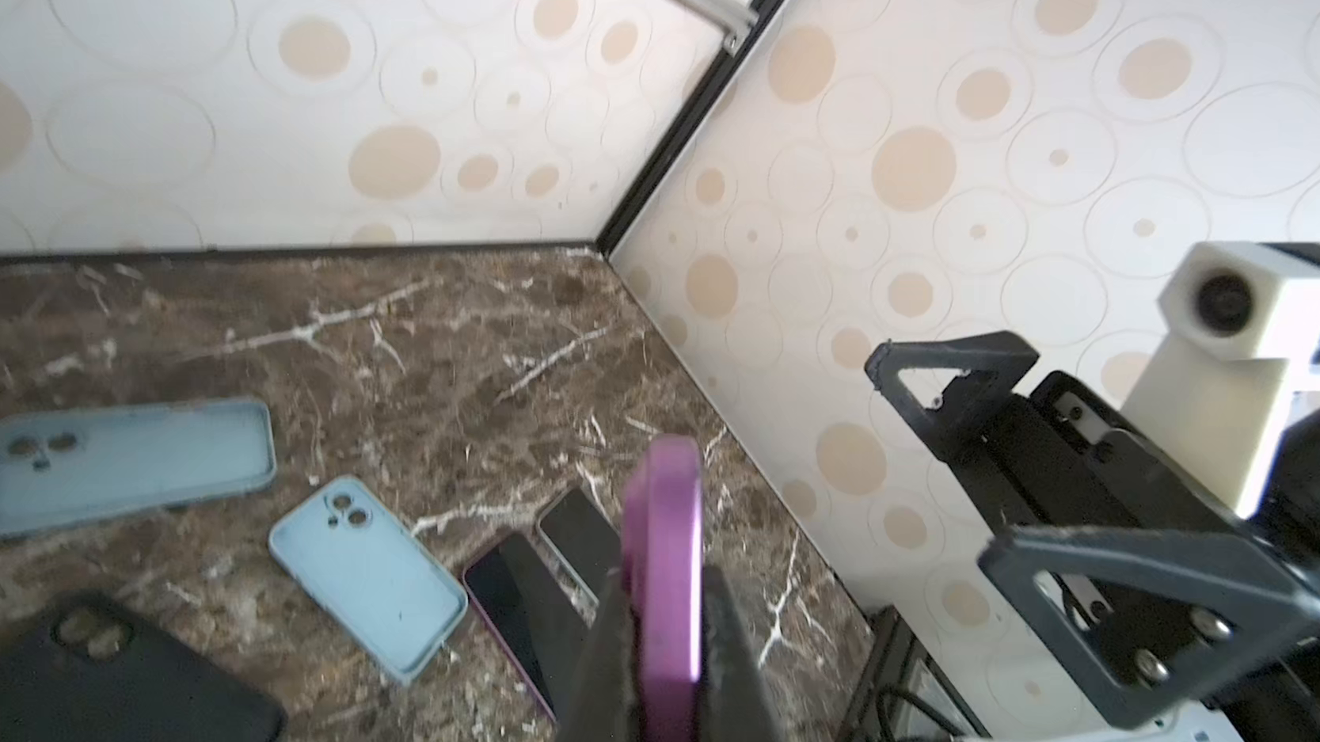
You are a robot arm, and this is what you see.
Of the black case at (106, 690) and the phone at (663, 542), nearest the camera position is the phone.
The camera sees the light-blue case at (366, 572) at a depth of 42.2 cm.
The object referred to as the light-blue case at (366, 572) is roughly 15.4 cm long.
